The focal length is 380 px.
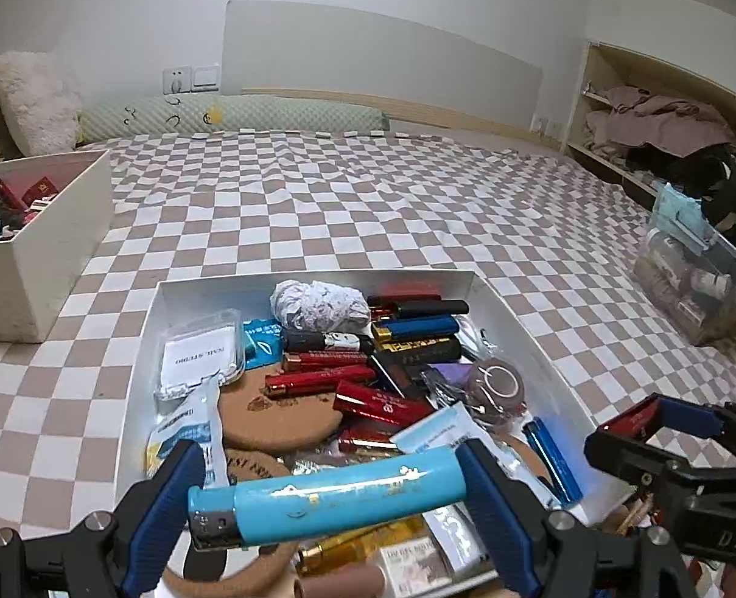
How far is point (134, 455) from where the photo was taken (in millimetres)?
176

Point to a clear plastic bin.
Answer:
[707,288]

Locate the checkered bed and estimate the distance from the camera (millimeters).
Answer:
(391,208), 595 millimeters

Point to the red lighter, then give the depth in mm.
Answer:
(637, 415), 155 mm

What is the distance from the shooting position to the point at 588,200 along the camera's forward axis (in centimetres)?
95.1

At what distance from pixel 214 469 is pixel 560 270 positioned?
1.866 ft

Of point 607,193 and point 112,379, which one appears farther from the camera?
point 607,193

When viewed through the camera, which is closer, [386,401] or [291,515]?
[291,515]

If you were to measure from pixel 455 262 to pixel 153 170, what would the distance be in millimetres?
589

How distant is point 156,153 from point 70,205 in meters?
0.499

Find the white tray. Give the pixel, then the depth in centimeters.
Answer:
[318, 285], 32.0 centimeters

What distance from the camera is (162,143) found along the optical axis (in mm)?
760

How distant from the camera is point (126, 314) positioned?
316 millimetres

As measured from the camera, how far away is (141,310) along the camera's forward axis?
324 mm

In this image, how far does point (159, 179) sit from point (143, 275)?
331 mm

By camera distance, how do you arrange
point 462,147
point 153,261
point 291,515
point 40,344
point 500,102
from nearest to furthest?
point 291,515 → point 40,344 → point 153,261 → point 462,147 → point 500,102

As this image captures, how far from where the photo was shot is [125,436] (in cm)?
17.0

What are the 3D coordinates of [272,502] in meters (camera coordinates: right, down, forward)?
(-0.025, 0.054, 0.086)

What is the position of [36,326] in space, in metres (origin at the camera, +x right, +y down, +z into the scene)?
(-0.306, 0.014, 0.247)

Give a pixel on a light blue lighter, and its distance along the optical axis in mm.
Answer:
(324, 500), 89 mm

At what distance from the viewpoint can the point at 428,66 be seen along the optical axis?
109.2 centimetres

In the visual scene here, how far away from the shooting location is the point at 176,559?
0.468ft
